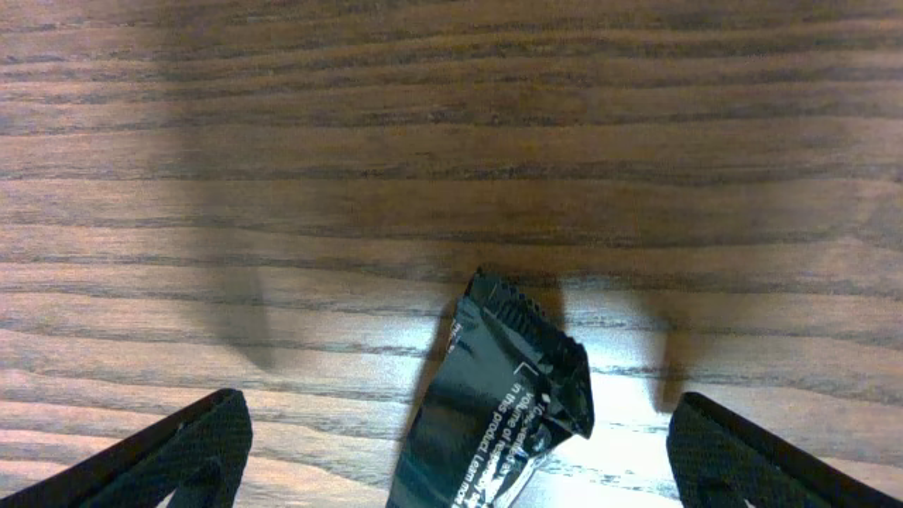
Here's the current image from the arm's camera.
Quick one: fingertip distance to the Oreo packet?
1.9 cm
